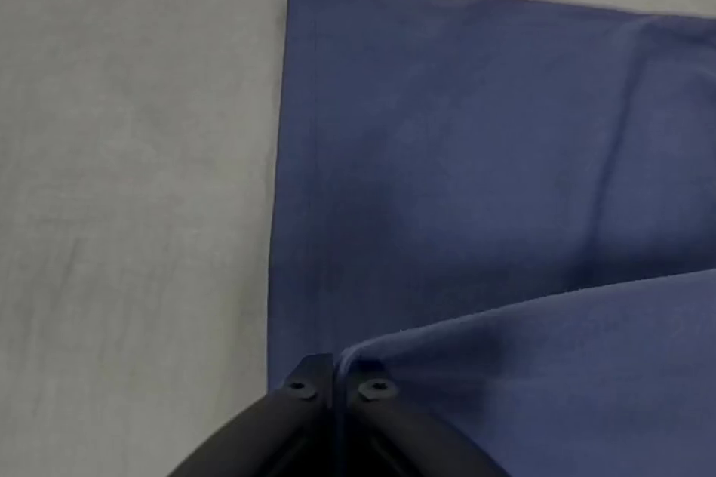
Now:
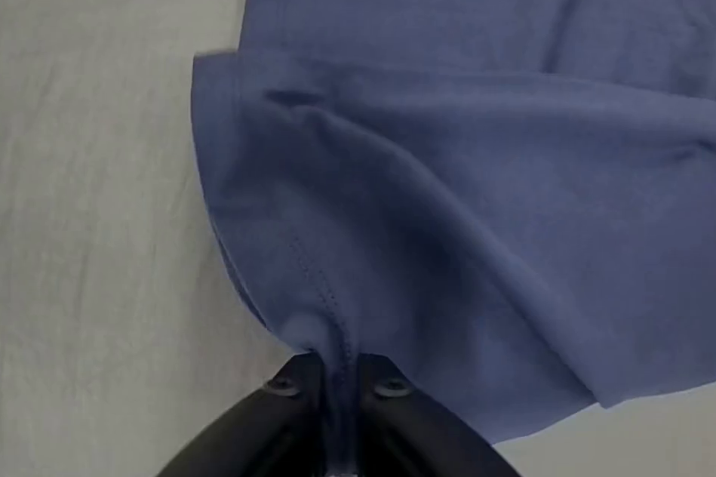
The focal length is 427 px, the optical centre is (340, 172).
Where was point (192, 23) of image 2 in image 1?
[219, 209]
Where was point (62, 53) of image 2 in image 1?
[84, 228]
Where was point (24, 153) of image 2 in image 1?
[51, 337]
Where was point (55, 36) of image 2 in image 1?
[75, 205]
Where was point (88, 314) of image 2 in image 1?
out of view
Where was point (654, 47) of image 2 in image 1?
[686, 206]
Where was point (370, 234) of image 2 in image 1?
hidden
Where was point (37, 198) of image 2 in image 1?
[69, 388]
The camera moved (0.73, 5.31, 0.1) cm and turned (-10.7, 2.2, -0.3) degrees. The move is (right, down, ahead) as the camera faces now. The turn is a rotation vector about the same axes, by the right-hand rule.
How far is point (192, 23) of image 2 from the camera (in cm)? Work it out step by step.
Match in image 1: (219, 209)
Lens distortion: too large to triangulate
Depth ≈ 19.1 cm
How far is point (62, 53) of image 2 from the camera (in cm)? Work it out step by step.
Match in image 1: (84, 228)
Lens distortion: too large to triangulate
Depth ≈ 18.5 cm
